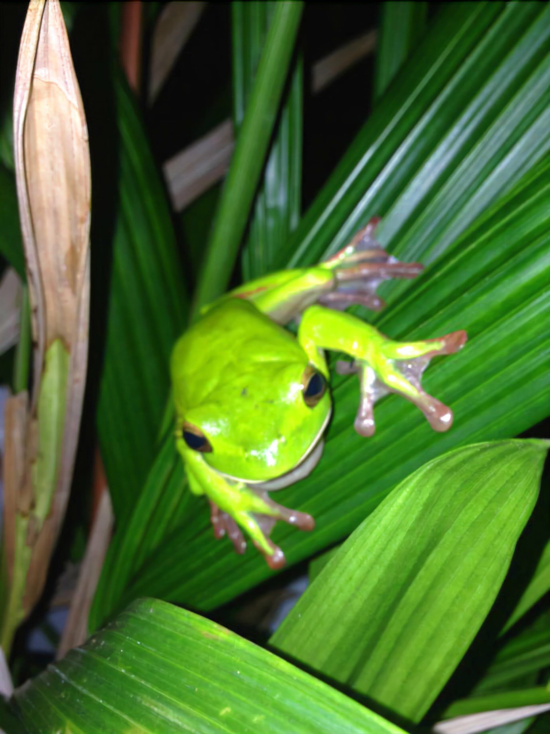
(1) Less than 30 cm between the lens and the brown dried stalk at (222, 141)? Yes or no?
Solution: yes
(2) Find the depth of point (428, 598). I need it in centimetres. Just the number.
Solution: 9.6
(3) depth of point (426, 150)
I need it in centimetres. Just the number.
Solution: 14.2
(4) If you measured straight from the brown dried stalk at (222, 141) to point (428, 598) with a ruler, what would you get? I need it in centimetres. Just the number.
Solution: 13.2
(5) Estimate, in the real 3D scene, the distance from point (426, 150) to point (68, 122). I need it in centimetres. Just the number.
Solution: 6.6
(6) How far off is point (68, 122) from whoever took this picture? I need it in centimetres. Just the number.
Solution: 10.4
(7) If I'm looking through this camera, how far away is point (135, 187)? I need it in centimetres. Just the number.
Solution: 16.1
